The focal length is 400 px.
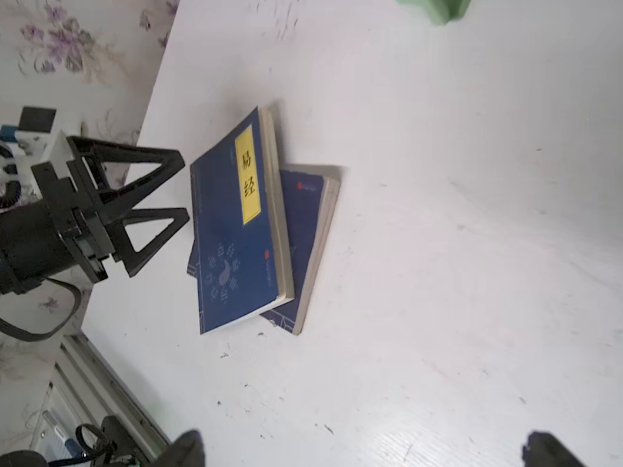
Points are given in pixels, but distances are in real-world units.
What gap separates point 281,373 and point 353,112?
228 millimetres

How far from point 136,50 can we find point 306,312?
0.548m

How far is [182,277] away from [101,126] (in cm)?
32.6

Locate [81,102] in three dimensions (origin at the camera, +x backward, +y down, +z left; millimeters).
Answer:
(-651, -189, 345)

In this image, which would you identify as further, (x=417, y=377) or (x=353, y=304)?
(x=353, y=304)

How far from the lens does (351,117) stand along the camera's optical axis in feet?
1.171

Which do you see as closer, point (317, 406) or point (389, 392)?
point (389, 392)

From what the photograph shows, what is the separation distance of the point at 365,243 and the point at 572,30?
200 millimetres

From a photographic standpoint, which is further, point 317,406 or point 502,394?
point 317,406

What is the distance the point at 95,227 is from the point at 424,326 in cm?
25.3

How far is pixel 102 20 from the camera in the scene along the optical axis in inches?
25.27

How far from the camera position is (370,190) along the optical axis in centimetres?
32.8

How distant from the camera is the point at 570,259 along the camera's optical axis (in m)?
0.218

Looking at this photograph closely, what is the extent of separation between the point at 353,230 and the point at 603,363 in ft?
0.638

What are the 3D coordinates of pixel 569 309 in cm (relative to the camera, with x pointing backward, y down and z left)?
(-21.4, 4.1, -15.1)

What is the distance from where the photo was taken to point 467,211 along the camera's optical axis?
0.266 m

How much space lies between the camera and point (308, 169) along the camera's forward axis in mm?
384

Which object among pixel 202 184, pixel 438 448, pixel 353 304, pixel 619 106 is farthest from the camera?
pixel 202 184

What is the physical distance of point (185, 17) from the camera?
2.034ft

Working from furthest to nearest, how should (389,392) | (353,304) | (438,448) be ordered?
1. (353,304)
2. (389,392)
3. (438,448)

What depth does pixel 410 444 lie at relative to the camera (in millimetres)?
268

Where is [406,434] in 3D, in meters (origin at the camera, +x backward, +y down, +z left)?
(-0.271, 0.131, -0.067)

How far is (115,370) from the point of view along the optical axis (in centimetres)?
56.6
